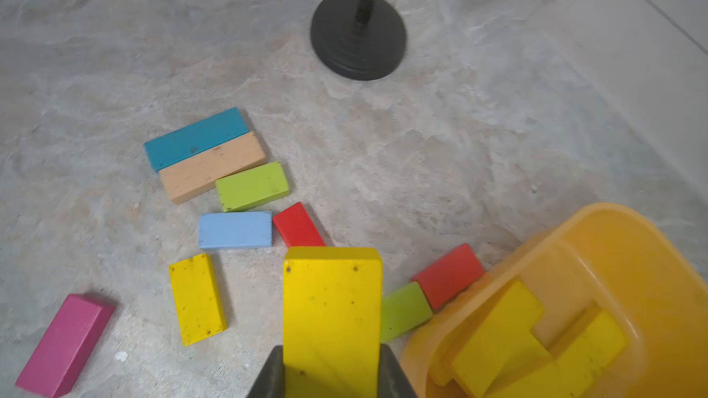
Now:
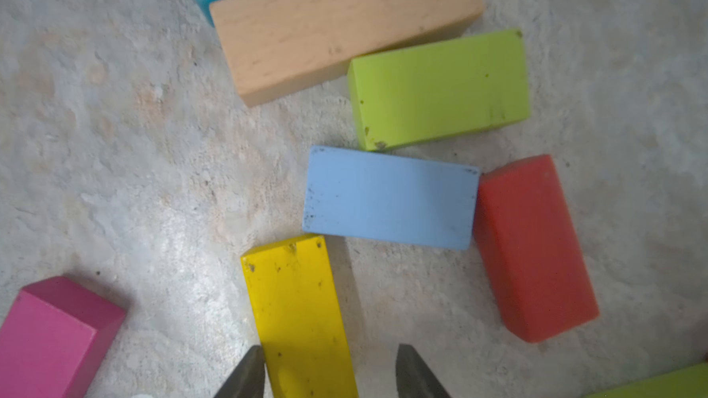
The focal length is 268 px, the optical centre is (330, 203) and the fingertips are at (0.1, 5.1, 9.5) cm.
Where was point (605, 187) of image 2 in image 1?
[340, 211]
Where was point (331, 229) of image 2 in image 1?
[210, 245]
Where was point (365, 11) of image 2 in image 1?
[219, 164]
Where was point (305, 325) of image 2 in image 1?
[196, 293]
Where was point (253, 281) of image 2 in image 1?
[173, 275]
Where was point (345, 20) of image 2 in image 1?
[211, 168]
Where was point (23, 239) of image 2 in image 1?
[66, 279]
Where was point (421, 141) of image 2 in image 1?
[249, 205]
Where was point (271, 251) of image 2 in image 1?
[182, 261]
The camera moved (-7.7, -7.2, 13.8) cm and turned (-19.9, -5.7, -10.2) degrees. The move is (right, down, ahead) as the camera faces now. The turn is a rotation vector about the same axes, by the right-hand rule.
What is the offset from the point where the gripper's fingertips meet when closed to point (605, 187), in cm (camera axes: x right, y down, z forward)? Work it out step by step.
In image 1: (340, 211)
Lens distortion: small
Without the rotation = (340, 211) rotated by (19.9, 5.7, 10.2) degrees = (375, 119)
Shift in x = 375 - 605 = -230 px
Pixels from centre = 375 - 330 = 45 px
Depth = (focal length × move right - pixels from centre × move ahead) / shift = (268 × (-7.7) - 45 × 13.8) / (-230) = (-2063.6 - 621) / (-230) = -2684.6 / (-230) = 11.7 cm
Right of the camera = (x - centre x) × depth / focal length = (605 - 330) × 11.7 / 268 = 12.0 cm
Down from the camera = (y - centre y) × depth / focal length = (187 - 203) × 11.7 / 268 = -0.7 cm
From the fingertips = (right, down, depth) - fingertips = (12.0, -0.7, 11.7) - (0.1, 5.1, 9.5) = (11.9, -5.8, 2.2) cm
Between the fingers? no
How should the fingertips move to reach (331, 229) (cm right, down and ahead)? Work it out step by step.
In image 1: (210, 245)
Lens distortion: small
Without the rotation = (210, 245) rotated by (19.9, 5.7, 10.2) degrees = (242, 132)
Shift in y = 132 - 229 = -97 px
Pixels from centre = 132 - 203 = -71 px
Depth = (focal length × move down - pixels from centre × move ahead) / shift = (268 × (-7.2) - (-71) × 13.8) / (-97) = (-1929.6 - (-979.8)) / (-97) = -949.8 / (-97) = 9.8 cm
Right of the camera = (x - centre x) × depth / focal length = (331 - 330) × 9.8 / 268 = 0.0 cm
Down from the camera = (y - centre y) × depth / focal length = (229 - 203) × 9.8 / 268 = 1.0 cm
From the fingertips = (right, down, depth) - fingertips = (0.0, 1.0, 9.8) - (0.1, 5.1, 9.5) = (-0.1, -4.1, 0.3) cm
Between the fingers? no
